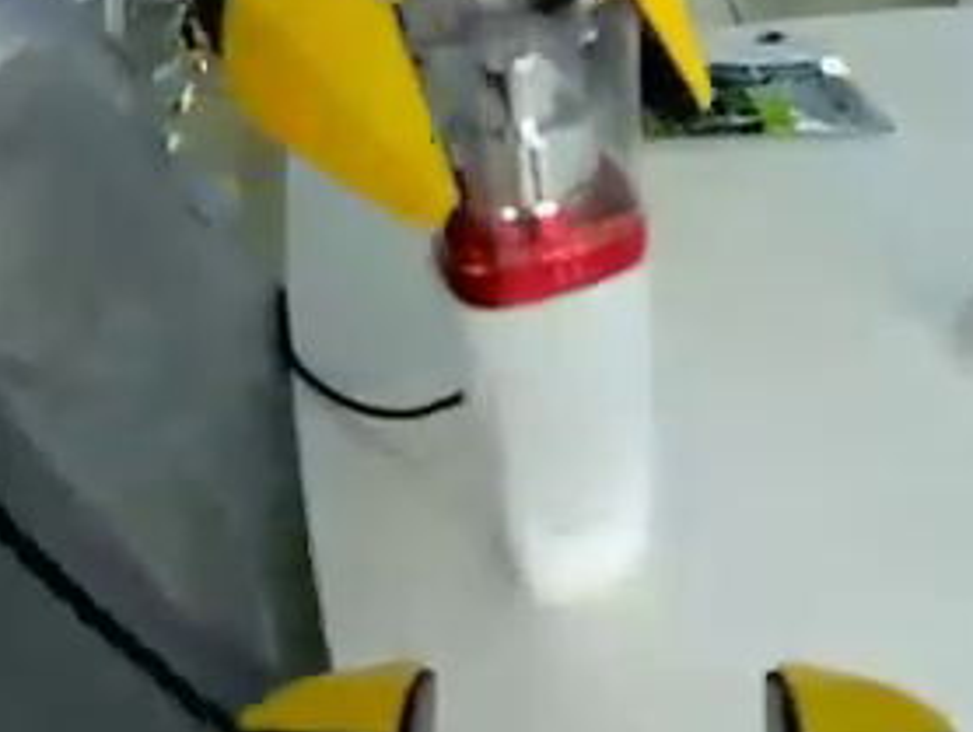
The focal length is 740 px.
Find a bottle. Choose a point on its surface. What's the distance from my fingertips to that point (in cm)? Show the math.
Where the fingertips would meet: at (652, 646), depth ≈ 12.8 cm
Bottle: at (530, 50), depth ≈ 10.6 cm
Forward = object depth - fingertip depth = 10.6 - 12.8 = -2.2 cm
Right of the fingertips ≈ -2.1 cm
Down from the fingertips ≈ -10.1 cm
Straight-line distance = √(forward² + right² + down²) = √((-2.2)² + (-2.1)² + (-10.1)²) = 10.5 cm
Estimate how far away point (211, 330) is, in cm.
26.9
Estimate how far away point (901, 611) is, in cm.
19.5
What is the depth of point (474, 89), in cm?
10.9
